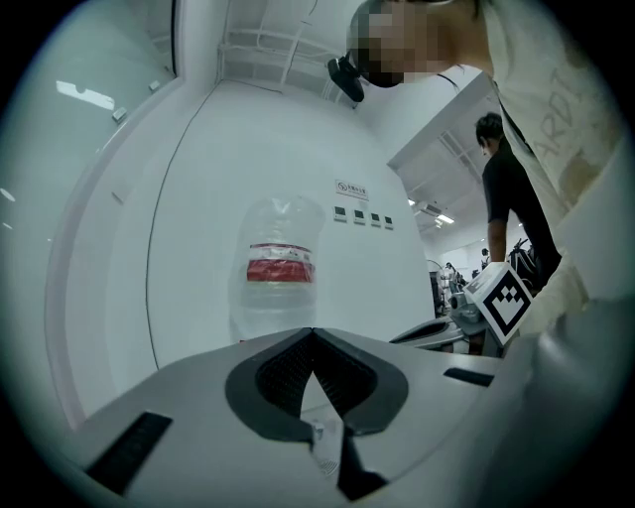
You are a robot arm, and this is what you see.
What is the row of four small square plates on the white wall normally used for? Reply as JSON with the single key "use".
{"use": "switching lights or other electrical devices on and off"}
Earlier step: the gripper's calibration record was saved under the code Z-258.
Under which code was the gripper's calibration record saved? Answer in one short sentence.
It was saved under the code Z-258.
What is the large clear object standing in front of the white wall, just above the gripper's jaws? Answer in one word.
Bottle
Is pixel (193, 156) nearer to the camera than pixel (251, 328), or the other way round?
Pixel (251, 328).
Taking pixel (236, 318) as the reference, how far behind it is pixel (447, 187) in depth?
209.9 cm.
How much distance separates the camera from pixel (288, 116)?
98.1 cm.
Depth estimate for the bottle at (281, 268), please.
39.2 cm.
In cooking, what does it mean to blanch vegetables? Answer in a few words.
Boil briefly, then cool quickly
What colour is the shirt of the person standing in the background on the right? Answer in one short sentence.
The shirt is black.
